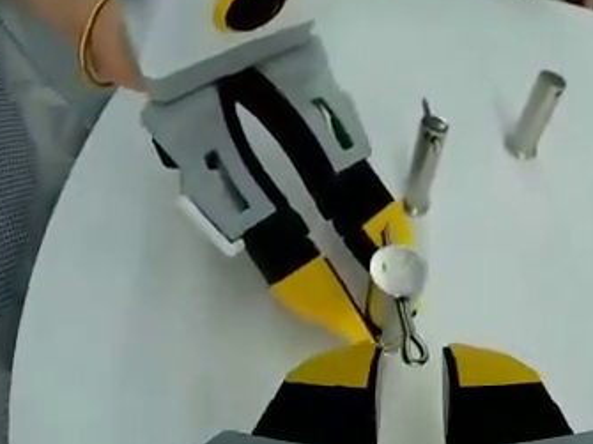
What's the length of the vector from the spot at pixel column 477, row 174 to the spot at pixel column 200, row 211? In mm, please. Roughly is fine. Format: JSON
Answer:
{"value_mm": 174}
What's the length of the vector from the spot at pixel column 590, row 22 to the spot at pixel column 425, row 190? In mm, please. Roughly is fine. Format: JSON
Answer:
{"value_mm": 498}
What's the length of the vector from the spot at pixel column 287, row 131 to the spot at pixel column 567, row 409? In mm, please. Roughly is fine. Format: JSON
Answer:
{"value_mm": 189}
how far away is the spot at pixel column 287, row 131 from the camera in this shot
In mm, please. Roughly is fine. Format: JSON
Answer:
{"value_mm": 164}
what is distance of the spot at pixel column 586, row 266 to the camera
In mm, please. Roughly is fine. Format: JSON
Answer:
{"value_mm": 172}
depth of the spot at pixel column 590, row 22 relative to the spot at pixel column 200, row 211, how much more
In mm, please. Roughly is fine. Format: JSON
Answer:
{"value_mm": 243}
